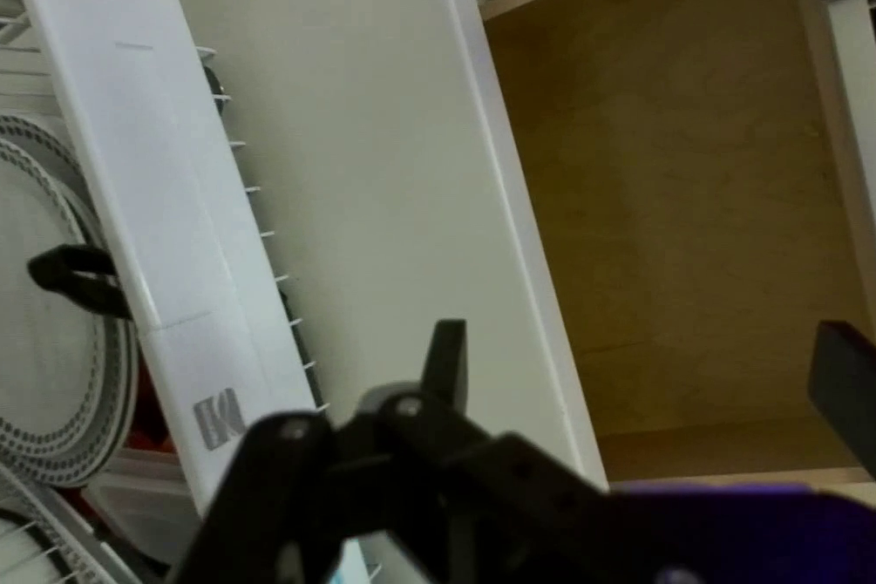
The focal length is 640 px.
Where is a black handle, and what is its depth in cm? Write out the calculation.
Position in the image: (80, 280)
Edge pixels: (73, 302), (100, 248)
Span in pixels = sqrt((100 - 73)**2 + (302 - 248)**2) = 60 px
Physical span ~ 3.7 cm
Depth = focal length * physical span / span in pixels = 640 * 3.7 / 60 = 39.5 cm
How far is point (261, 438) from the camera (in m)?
0.105
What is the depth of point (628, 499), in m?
0.084
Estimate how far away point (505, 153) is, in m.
0.427
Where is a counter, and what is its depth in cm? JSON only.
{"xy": [373, 148], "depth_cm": 45.1}
